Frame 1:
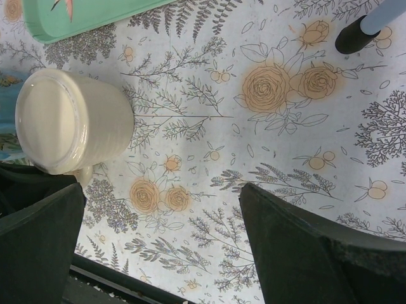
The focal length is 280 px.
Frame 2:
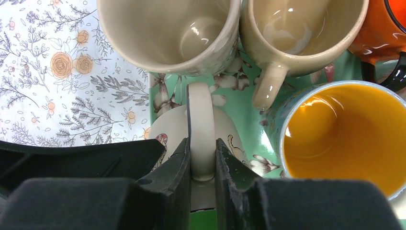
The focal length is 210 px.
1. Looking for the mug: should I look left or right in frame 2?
right
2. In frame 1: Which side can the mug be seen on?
left
